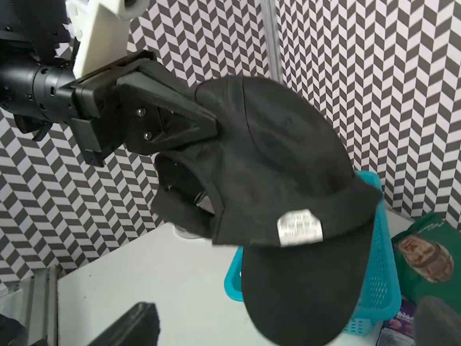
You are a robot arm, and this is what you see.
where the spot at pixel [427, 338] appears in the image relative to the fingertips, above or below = below
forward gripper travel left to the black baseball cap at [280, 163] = 0.104m
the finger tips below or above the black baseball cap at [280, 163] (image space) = below
